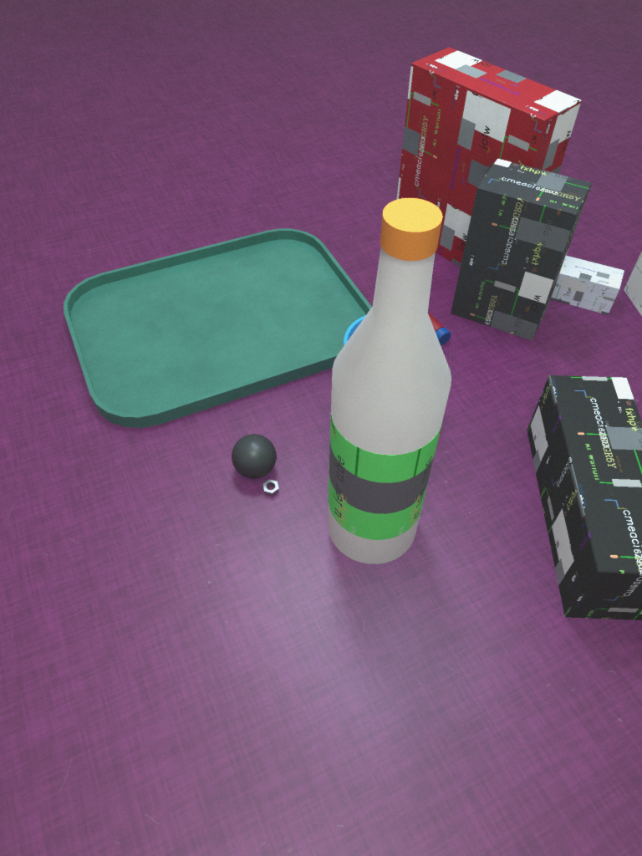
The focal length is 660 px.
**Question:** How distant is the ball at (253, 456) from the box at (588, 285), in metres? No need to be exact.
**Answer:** 0.42 m

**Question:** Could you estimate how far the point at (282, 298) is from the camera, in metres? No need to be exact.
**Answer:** 0.74 m

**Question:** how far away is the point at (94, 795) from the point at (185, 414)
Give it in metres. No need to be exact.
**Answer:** 0.33 m

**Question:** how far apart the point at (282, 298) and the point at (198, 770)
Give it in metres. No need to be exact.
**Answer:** 0.48 m

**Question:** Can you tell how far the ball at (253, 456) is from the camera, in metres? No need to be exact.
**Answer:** 0.56 m

